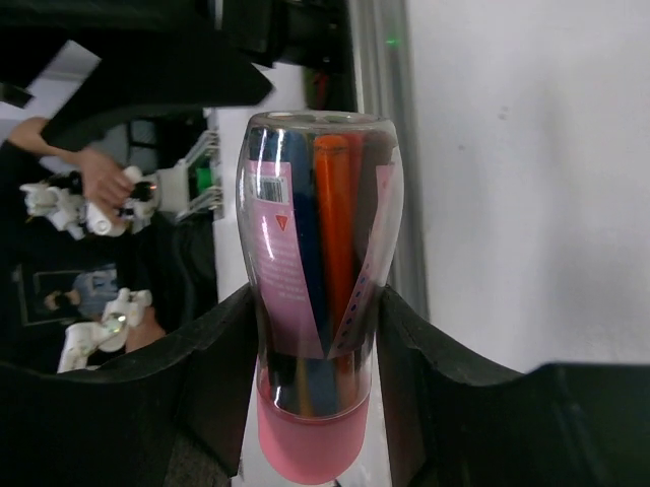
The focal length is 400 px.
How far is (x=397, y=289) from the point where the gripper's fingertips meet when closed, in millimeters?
232

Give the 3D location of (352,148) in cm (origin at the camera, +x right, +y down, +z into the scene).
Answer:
(0.4, -2.2, 9.5)

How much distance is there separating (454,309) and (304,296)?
0.231 m

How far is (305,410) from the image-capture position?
126 millimetres

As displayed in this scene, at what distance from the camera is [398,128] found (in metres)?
0.358

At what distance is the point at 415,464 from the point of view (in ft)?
0.246

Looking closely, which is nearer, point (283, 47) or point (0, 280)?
point (283, 47)

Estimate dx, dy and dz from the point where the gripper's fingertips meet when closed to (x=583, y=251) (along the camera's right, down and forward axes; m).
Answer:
(0.149, -0.013, 0.077)

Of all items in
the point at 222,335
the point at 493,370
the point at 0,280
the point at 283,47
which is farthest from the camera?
the point at 0,280

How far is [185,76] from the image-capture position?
0.179 metres

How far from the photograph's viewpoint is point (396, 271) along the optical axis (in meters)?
0.370

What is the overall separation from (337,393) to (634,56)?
0.221 metres

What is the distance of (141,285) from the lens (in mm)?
1039

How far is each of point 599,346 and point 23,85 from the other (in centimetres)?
32.9

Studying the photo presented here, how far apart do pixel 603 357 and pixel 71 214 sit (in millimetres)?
1084

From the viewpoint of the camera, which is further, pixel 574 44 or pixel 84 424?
pixel 574 44

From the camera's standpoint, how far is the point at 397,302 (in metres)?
0.120

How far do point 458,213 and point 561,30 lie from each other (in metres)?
0.131

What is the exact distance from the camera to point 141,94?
0.593 ft

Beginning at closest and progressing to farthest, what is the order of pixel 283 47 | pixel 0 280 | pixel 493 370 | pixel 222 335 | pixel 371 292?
pixel 493 370 < pixel 222 335 < pixel 371 292 < pixel 283 47 < pixel 0 280

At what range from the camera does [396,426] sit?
0.317 feet

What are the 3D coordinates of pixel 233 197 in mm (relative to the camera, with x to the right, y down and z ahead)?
(-197, -84, 777)

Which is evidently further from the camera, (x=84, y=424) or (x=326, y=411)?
(x=326, y=411)

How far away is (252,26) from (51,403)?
1.246 ft

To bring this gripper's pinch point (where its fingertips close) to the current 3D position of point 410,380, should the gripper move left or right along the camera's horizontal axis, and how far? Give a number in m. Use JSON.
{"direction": "right", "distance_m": 0.021}

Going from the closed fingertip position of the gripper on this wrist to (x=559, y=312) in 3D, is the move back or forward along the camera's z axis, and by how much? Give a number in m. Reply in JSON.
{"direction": "forward", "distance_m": 0.091}

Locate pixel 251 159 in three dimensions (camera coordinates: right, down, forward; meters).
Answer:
(-0.021, -0.021, 0.102)
